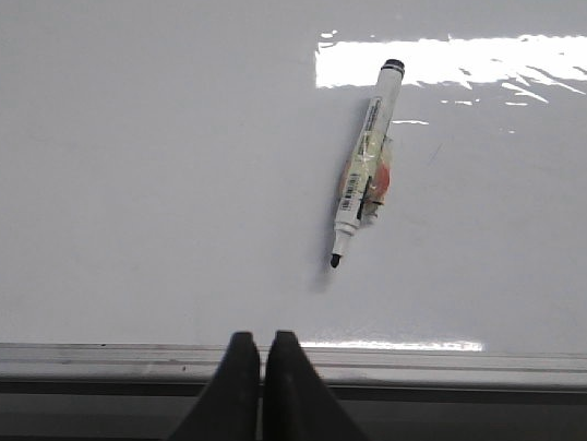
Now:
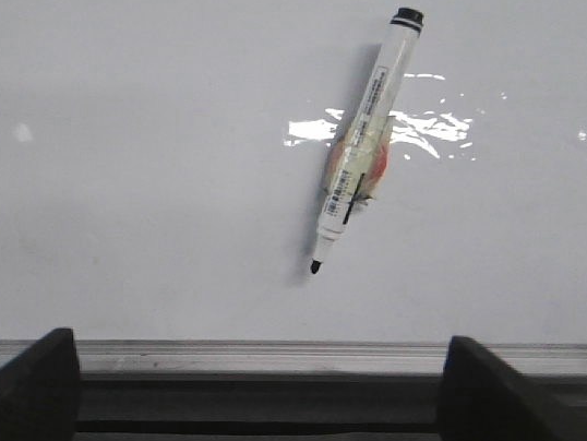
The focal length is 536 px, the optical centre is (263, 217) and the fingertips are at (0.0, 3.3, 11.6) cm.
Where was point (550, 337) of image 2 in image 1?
[572, 347]
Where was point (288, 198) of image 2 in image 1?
[307, 213]
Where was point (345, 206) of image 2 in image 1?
[357, 202]
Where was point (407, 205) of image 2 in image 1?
[413, 220]
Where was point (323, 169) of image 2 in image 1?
[336, 186]
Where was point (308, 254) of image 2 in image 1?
[327, 257]
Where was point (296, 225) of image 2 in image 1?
[316, 236]
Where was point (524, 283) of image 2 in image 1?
[532, 291]
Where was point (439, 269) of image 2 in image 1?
[449, 277]
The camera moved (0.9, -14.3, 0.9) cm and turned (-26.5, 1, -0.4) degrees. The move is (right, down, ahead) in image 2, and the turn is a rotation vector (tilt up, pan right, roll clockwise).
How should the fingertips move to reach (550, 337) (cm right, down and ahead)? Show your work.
Match in image 1: (572, 347)
Lens distortion: small
Without the rotation = (572, 347) rotated by (26.5, -1, 0.4) degrees = (558, 97)
Parallax in y = 97 - 337 = -240 px
Pixels from centre = 97 - 217 = -120 px
Depth = (focal length * move down - pixels from centre * move ahead) / parallax = (536 * (-14.3) - (-120) * 0.9) / (-240) = (-7664.8 - (-108)) / (-240) = -7556.8 / (-240) = 31.5 cm
Right of the camera ≈ 16.6 cm
Down from the camera ≈ 7.0 cm
From the fingertips = (right, down, depth) - fingertips = (16.6, 7.0, 31.5) - (0.0, 3.3, 11.6) = (16.6, 3.7, 19.9) cm
Between the fingers? no
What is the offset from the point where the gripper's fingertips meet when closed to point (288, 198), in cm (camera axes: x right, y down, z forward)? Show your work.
Match in image 1: (307, 213)
Lens distortion: small
Without the rotation = (307, 213) rotated by (26.5, -1, 0.4) degrees = (303, -55)
Parallax in y = -55 - 198 = -253 px
Pixels from centre = -55 - 217 = -272 px
Depth = (focal length * move down - pixels from centre * move ahead) / parallax = (536 * (-14.3) - (-272) * 0.9) / (-253) = (-7664.8 - (-244.8)) / (-253) = -7420 / (-253) = 29.3 cm
Right of the camera = (x - centre x) * depth / focal length = (288 - 263) * 29.3 / 536 = 1.4 cm
Down from the camera = (y - centre y) * depth / focal length = (198 - 217) * 29.3 / 536 = -1.0 cm
From the fingertips = (right, down, depth) - fingertips = (1.4, -1.0, 29.3) - (0.0, 3.3, 11.6) = (1.4, -4.3, 17.7) cm
Between the fingers? no
